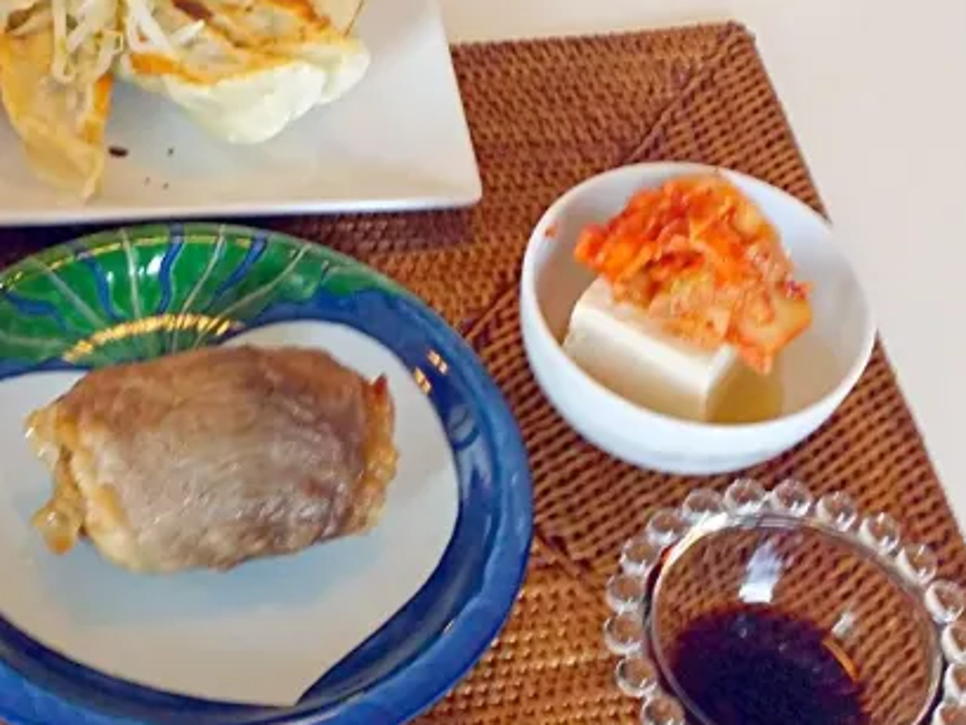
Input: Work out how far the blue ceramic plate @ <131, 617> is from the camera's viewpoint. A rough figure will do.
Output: ~50 centimetres
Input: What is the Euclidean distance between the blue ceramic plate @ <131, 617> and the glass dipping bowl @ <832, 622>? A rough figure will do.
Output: ~17 centimetres
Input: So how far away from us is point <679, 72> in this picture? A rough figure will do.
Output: ~63 centimetres
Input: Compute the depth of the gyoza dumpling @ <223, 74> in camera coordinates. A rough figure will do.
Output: ~57 centimetres
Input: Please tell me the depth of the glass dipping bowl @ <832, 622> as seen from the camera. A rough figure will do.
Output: ~51 centimetres
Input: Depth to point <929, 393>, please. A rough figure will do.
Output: ~57 centimetres
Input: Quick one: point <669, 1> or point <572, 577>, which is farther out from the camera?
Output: Point <669, 1>
